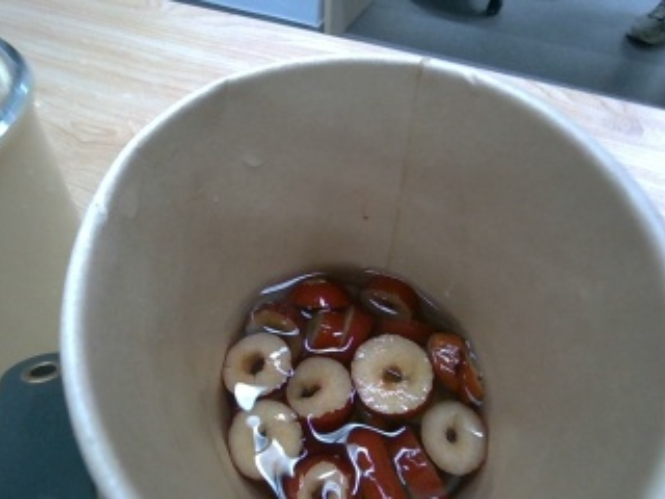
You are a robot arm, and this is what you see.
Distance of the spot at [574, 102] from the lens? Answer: Depth: 33.6 centimeters.
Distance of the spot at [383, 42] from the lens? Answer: Depth: 160.4 centimeters.
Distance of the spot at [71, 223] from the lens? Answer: Depth: 13.1 centimeters.
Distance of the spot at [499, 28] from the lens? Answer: Depth: 168.5 centimeters.
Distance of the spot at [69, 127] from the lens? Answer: Depth: 29.6 centimeters.
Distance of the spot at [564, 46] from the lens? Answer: Depth: 161.2 centimeters.
